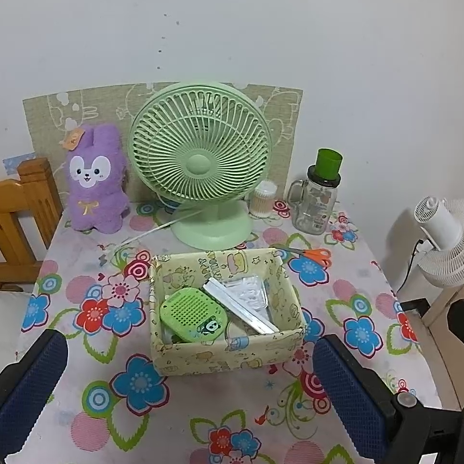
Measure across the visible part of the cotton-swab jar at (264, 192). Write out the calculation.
True span: about 8.6 cm
Edge pixels: (258, 216), (268, 179)
Span in pixels = sqrt((268 - 258)^2 + (216 - 179)^2) = 38 px
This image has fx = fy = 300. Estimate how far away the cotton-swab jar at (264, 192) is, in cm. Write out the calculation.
Distance from the camera = focal length * true span / span in pixels = 300 * 8.6 / 38 = 67.9 cm
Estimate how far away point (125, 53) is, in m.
0.47
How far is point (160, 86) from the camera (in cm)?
52.2
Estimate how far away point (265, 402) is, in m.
0.36
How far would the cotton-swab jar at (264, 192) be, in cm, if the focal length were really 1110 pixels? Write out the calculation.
Distance from the camera = focal length * true span / span in pixels = 1110 * 8.6 / 38 = 251.2 cm
